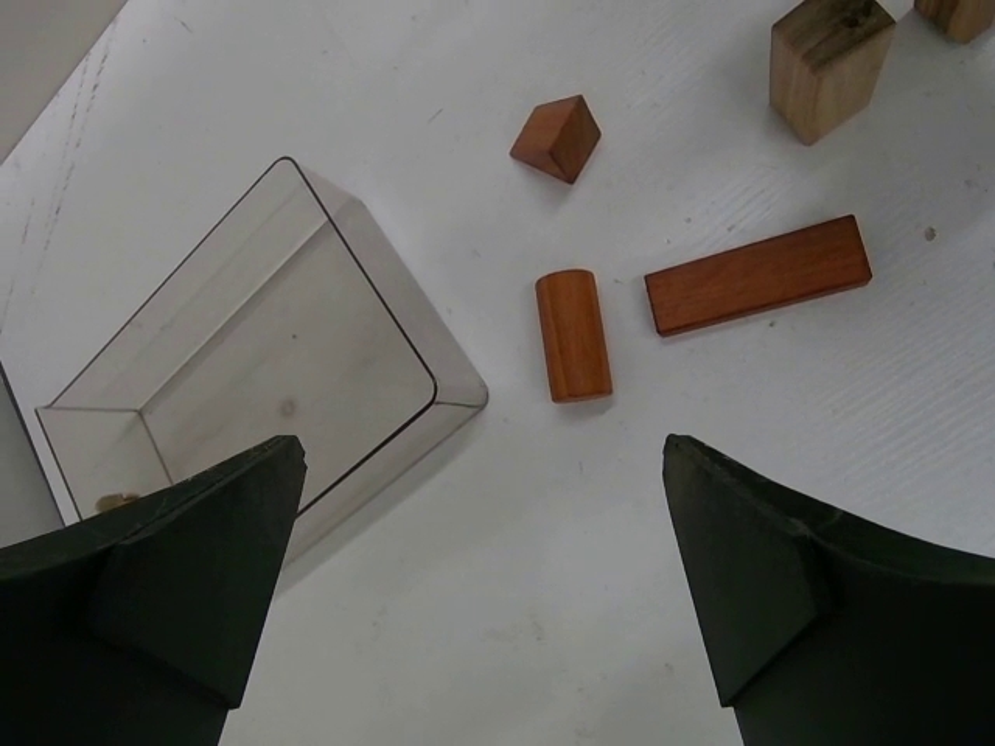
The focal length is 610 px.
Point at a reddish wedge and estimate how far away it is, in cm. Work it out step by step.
Location: (557, 137)
Opposite edges: (540, 170), (581, 96)
Apparent size = √((581 − 540)² + (170 − 96)²) = 85 px
True size ≈ 3.8 cm
Distance = focal length × true size ÷ apparent size = 610 × 3.8 ÷ 85 = 27.3 cm
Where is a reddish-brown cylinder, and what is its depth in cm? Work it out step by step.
Location: (574, 334)
Opposite edges: (563, 270), (583, 399)
Apparent size = √((583 − 563)² + (399 − 270)²) = 131 px
True size ≈ 6.1 cm
Distance = focal length × true size ÷ apparent size = 610 × 6.1 ÷ 131 = 28.4 cm
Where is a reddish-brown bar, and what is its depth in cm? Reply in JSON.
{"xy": [757, 274], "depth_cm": 26.2}
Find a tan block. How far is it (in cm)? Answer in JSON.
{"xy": [829, 62], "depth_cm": 21.6}
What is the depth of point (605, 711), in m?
0.288
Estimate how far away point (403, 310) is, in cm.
29.4
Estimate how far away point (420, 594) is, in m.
0.329
